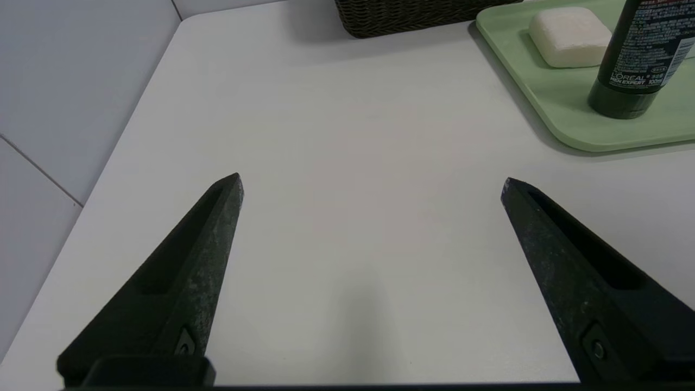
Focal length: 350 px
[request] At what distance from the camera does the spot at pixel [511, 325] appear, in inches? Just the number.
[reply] 8.2
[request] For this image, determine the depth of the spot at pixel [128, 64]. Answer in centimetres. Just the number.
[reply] 42.1
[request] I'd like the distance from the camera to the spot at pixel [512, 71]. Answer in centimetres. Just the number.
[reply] 35.2
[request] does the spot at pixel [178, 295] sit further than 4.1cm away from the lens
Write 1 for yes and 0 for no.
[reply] 1
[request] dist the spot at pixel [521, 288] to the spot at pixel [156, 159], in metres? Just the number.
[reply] 0.343
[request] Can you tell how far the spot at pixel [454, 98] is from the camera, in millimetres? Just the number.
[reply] 354
